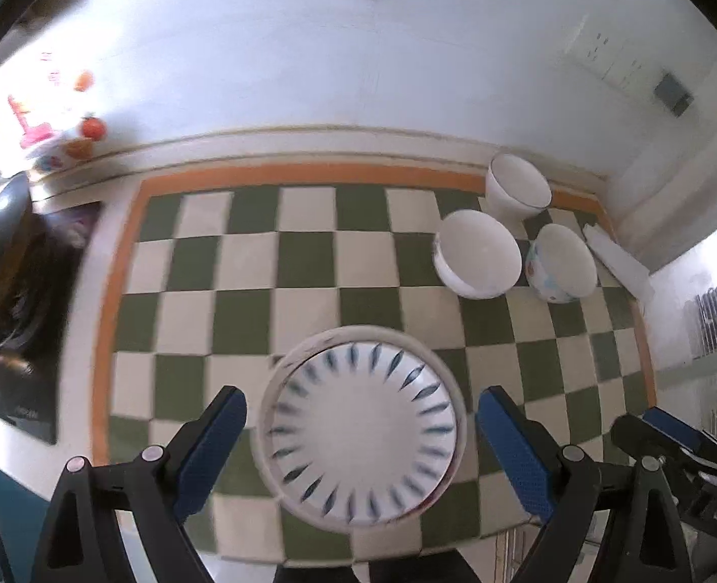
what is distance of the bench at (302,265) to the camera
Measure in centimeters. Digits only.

37.1

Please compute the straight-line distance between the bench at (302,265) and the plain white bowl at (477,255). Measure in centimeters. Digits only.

22.0

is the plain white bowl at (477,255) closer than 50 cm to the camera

yes

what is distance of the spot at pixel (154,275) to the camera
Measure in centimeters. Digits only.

34.6

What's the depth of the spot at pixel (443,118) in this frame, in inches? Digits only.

16.0

